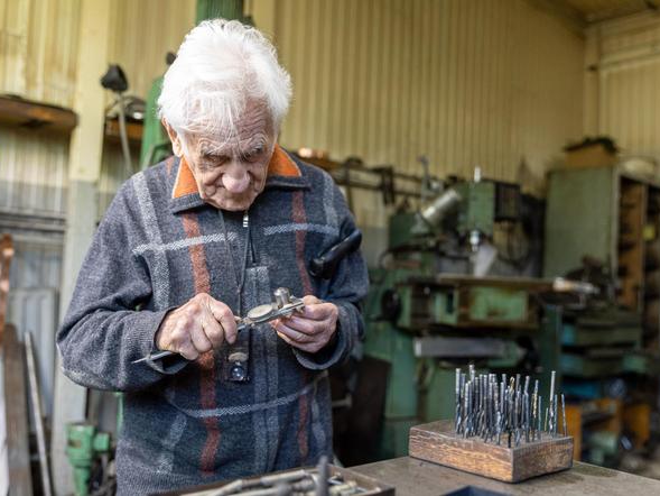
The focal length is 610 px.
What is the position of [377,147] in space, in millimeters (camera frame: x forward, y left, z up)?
(4068, -314, 668)

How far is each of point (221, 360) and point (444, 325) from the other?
7.09 ft

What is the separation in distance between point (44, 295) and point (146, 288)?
73.7 inches

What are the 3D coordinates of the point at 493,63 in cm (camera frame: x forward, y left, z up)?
(498, -134, 151)

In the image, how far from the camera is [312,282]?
115 cm

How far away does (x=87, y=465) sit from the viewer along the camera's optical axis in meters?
2.34

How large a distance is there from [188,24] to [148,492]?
2676 millimetres

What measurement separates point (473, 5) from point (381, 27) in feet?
3.74

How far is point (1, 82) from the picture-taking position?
2.56 metres

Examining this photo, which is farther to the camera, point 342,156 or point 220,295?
point 342,156

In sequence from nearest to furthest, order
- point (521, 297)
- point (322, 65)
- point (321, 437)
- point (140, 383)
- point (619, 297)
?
1. point (140, 383)
2. point (321, 437)
3. point (521, 297)
4. point (322, 65)
5. point (619, 297)

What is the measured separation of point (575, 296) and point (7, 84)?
336 centimetres

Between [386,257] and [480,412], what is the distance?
2963mm

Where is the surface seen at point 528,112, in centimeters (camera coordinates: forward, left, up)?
(536, -175, 119)

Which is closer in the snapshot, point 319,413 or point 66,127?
point 319,413

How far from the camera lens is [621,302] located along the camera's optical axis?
497cm

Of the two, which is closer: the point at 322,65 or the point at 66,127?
the point at 66,127

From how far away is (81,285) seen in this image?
1.02 m

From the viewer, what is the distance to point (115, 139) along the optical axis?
2759 mm

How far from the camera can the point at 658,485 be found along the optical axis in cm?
90

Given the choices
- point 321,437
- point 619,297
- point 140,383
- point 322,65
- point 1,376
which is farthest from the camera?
point 619,297

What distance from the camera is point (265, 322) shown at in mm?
956

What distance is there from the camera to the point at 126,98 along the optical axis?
263 cm
